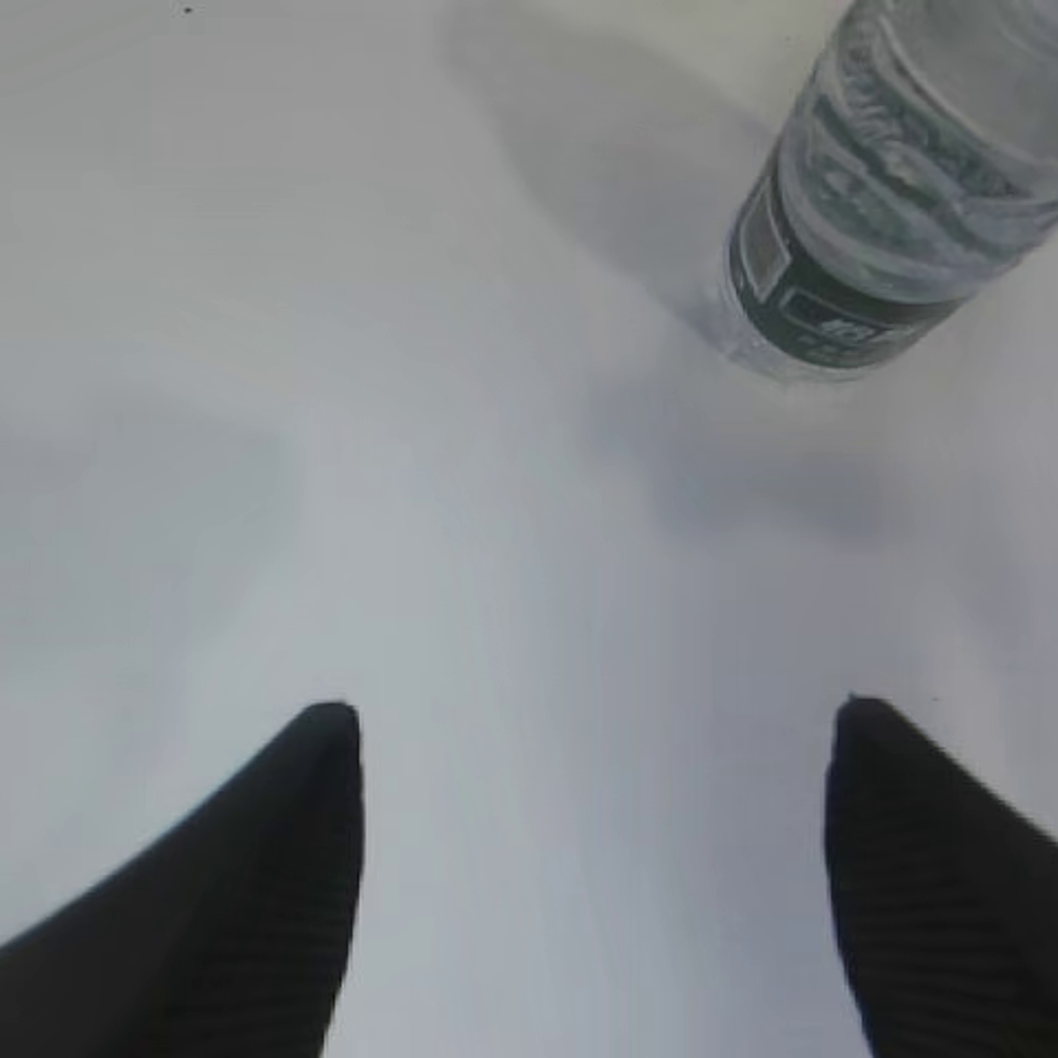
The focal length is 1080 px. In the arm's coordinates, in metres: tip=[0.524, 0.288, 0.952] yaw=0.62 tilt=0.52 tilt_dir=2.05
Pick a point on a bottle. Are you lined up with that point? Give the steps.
Bottle: pixel (955, 126)
Spot straight below the gripper: (536, 707)
Offset right in the picture ~ 0.063 m
Offset up in the picture ~ 0.101 m
Picture right, in the arm's axes = (cos(yaw), sin(yaw)) = (cos(0.62), sin(0.62)) = (0.814, 0.581)
Picture up, in the arm's axes = (-sin(yaw), cos(yaw)) = (-0.581, 0.814)
Move = offset right * picture right + offset up * picture up = 0.063 * (0.814, 0.581) + 0.101 * (-0.581, 0.814) = (-0.007, 0.119) m
Goal = tip + move = (0.524, 0.288) + (-0.007, 0.119) = (0.517, 0.407) m
Distance to move = sqrt((-0.007)**2 + 0.119**2) = 0.119 m
Lined up (within 0.02 m)? 0.119 >= 0.02, so no
